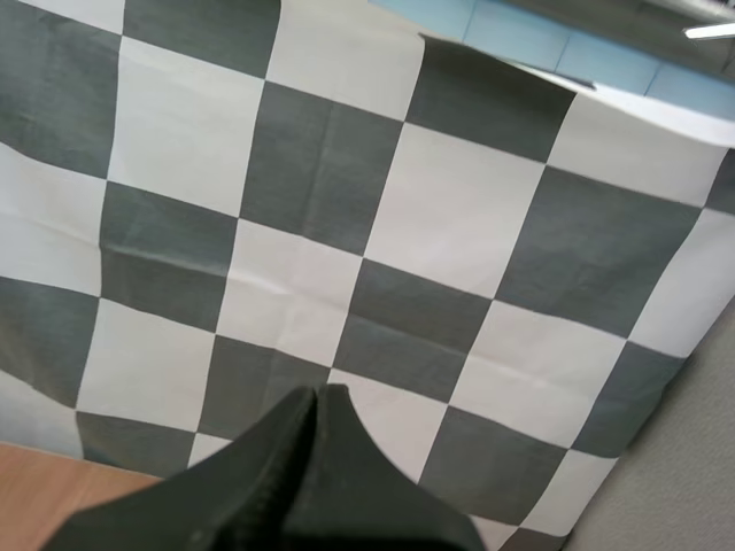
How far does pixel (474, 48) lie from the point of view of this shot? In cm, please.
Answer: 43.3
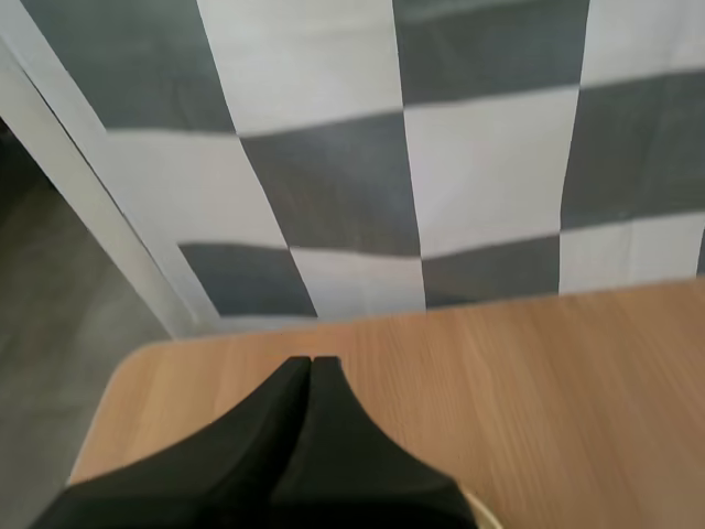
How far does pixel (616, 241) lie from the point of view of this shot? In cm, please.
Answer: 47.7
